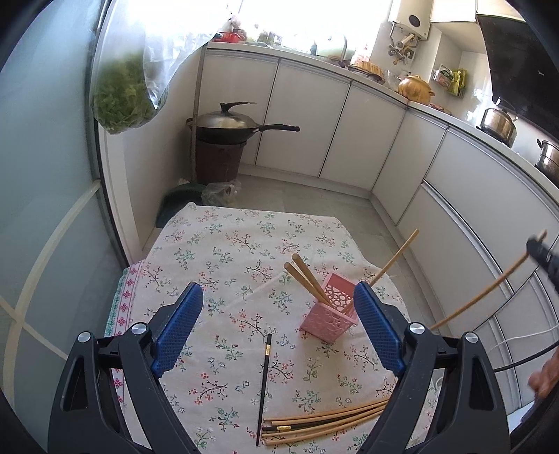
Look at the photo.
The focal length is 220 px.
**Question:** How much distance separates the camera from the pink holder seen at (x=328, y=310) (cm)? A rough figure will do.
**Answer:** 30 cm

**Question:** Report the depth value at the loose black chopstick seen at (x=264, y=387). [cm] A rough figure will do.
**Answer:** 26 cm

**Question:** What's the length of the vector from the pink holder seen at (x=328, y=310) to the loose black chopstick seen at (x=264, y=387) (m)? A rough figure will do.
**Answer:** 0.16 m

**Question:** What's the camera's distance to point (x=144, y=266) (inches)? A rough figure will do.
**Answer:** 15 in

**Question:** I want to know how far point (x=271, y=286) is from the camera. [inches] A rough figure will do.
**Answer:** 16 in

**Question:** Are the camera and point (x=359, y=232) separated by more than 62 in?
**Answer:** No

